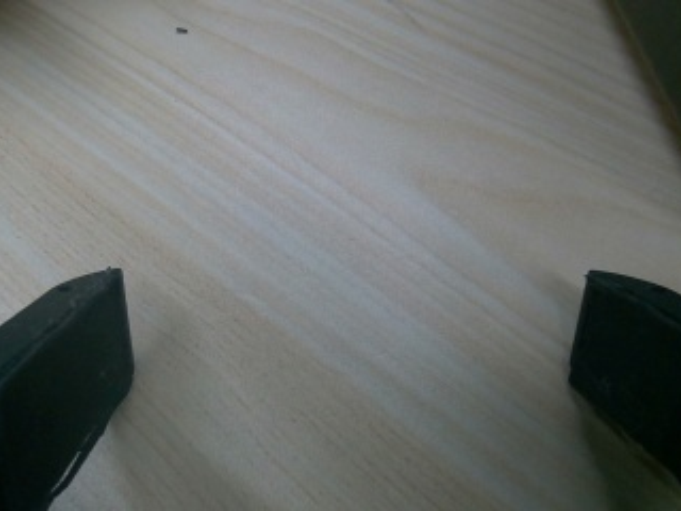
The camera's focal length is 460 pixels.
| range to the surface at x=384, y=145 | 12.4 cm |
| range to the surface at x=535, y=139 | 12.8 cm |
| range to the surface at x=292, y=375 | 9.6 cm |
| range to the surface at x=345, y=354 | 9.8 cm |
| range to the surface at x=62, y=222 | 10.9 cm |
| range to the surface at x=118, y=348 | 7.6 cm |
